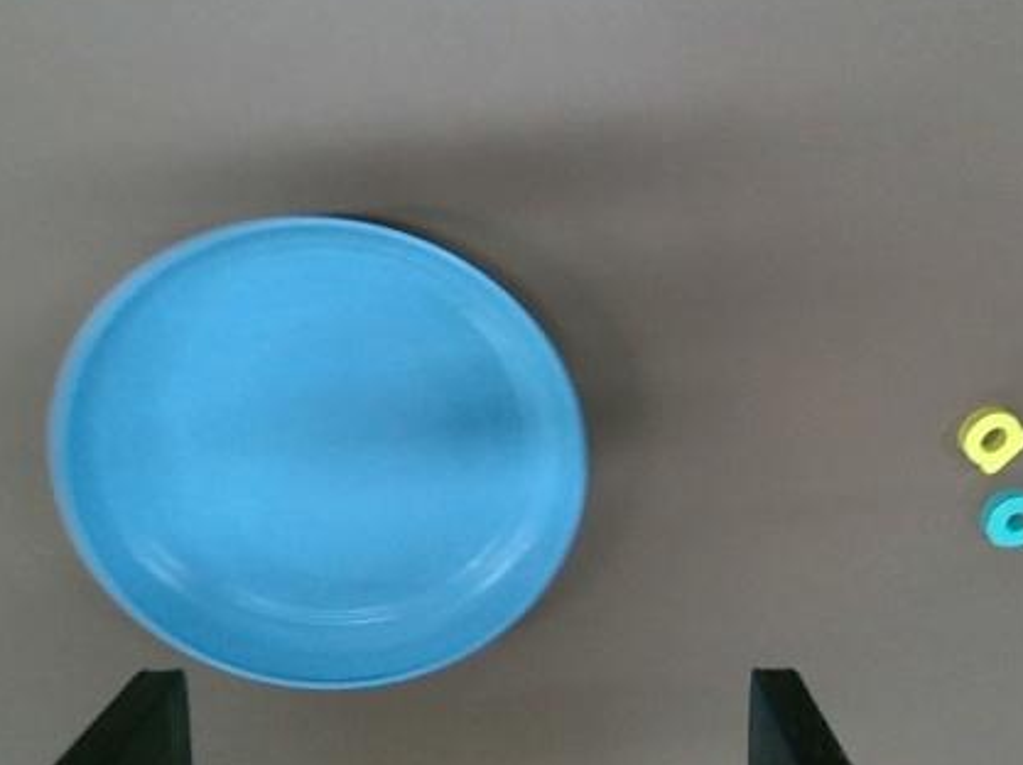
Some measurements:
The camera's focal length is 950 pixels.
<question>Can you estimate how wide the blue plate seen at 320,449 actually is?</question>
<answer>198 millimeters</answer>
